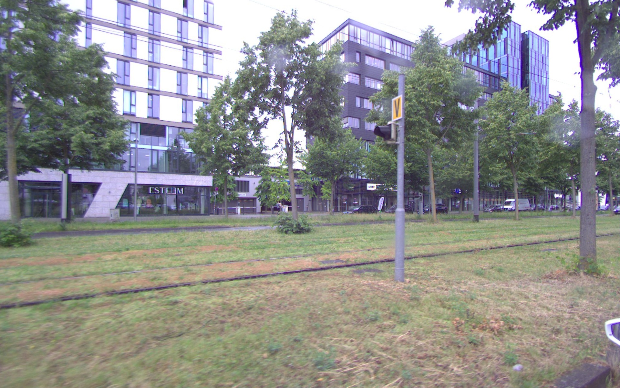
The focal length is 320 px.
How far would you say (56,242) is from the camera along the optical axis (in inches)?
372

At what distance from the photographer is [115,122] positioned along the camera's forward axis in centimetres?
1969

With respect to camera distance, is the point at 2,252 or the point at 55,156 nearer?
the point at 2,252

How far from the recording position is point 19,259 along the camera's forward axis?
680 cm

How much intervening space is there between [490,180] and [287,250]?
129 feet

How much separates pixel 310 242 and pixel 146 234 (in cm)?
633

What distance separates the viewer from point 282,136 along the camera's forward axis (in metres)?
14.6

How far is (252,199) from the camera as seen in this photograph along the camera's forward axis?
51978mm

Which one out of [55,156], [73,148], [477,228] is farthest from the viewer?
[55,156]

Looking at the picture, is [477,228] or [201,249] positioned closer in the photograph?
[201,249]

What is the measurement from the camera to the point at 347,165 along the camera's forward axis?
94.3ft

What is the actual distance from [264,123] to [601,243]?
513 inches

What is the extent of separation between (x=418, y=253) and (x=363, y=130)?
144ft

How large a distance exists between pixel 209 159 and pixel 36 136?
9918mm

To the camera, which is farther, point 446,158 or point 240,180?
point 240,180

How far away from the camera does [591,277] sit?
526 centimetres

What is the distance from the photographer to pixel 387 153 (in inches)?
1251

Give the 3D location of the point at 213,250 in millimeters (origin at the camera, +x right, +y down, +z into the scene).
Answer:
(-2529, 1326, 8103)

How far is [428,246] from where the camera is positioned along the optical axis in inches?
361

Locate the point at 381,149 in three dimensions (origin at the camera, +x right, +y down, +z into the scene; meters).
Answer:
(6.83, -4.50, 31.57)

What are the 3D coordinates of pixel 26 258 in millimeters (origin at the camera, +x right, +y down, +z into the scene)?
(-6108, 1282, 6787)

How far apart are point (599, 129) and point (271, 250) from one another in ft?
145

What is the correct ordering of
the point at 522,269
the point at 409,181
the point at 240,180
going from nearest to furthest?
the point at 522,269, the point at 409,181, the point at 240,180
